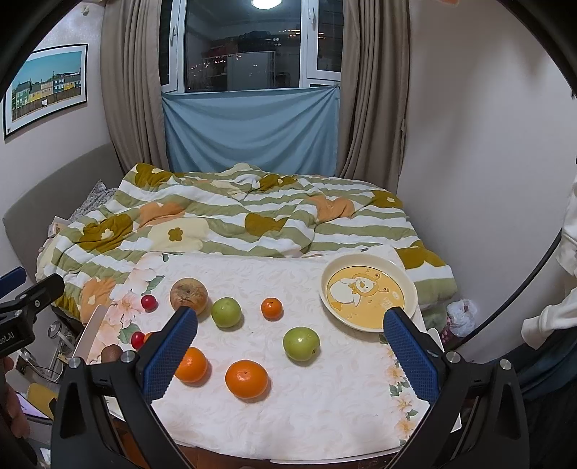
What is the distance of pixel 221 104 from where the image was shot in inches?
50.64

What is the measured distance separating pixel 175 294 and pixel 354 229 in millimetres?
780

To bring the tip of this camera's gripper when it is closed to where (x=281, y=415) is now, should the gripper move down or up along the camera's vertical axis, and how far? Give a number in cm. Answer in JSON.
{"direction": "down", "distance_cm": 19.9}

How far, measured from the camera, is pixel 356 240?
2.870 feet

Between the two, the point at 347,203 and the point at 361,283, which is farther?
the point at 347,203

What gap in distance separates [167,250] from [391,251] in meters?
0.796

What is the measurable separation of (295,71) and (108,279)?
1627 millimetres

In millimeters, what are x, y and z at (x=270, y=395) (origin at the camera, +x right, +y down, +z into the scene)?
(-27, 216, 269)

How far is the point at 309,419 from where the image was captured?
0.787ft

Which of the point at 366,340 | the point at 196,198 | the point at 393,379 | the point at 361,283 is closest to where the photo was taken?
the point at 393,379

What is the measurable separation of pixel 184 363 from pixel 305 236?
64.4 cm

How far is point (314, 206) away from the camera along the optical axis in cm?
96.9

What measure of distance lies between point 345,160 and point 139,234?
1.351 metres

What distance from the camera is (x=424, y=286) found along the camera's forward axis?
1.901ft

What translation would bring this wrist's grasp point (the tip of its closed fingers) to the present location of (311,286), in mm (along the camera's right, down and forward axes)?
(44, 43, 313)

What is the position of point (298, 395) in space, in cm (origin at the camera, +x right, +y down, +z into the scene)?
(1.3, 21.6, 27.0)

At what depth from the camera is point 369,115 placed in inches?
45.90

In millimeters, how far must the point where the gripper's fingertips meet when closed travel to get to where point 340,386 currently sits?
243

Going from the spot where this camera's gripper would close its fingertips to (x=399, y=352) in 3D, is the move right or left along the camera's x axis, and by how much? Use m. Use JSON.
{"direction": "right", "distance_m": 0.050}

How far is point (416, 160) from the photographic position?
3.575ft

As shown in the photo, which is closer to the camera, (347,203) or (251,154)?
(347,203)

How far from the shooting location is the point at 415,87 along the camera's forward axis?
91.7 centimetres

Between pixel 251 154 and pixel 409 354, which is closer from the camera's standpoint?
pixel 409 354

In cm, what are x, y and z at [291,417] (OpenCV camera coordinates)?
(0.4, 23.8, 24.3)

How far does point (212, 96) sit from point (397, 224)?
1.456m

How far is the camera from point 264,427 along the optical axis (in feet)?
0.751

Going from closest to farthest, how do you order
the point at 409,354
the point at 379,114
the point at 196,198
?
1. the point at 409,354
2. the point at 196,198
3. the point at 379,114
